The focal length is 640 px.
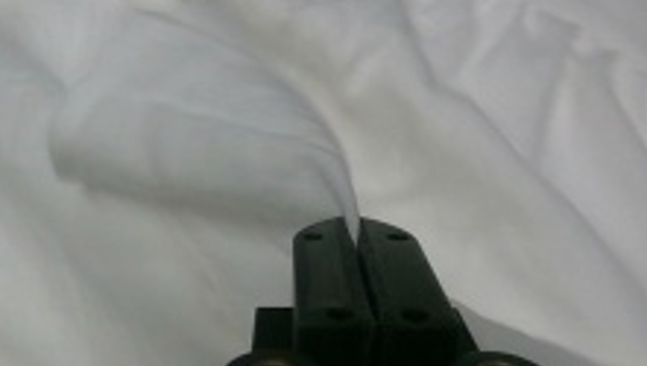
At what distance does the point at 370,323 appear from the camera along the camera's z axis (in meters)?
0.079

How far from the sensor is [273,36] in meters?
0.256

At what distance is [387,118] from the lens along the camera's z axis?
0.759 feet

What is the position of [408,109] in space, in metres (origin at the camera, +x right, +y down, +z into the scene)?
(0.030, -0.025, 0.231)

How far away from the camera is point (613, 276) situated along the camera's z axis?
7.56 inches

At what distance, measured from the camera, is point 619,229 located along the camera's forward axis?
0.205 metres

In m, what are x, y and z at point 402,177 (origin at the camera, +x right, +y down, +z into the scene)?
(0.026, -0.002, 0.217)

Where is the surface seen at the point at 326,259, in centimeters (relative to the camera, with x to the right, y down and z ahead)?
(0.0, 1.1, 9.5)

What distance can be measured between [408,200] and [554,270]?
0.050 meters

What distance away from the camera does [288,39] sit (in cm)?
25.5

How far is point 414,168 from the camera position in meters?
0.219

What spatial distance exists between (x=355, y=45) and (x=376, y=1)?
3.5cm

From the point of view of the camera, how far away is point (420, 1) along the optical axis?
0.282 metres

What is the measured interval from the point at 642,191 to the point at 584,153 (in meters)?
0.023

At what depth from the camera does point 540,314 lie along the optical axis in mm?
184
